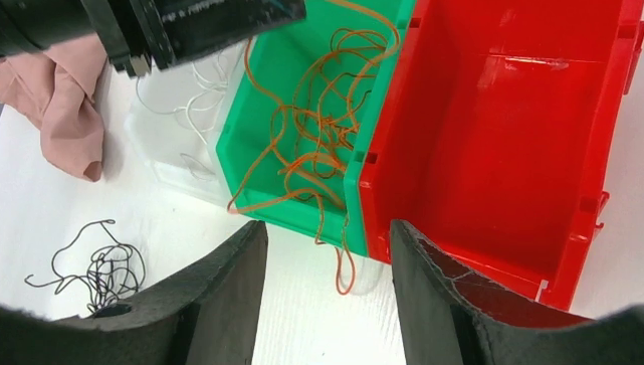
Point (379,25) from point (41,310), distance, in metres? 0.484 metres.
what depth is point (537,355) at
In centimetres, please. 4.6 centimetres.
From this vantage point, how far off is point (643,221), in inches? 9.7 inches.
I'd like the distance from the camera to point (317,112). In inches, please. 14.0 inches.
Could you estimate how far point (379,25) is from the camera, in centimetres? 32.1 centimetres.
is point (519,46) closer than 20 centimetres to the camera No.
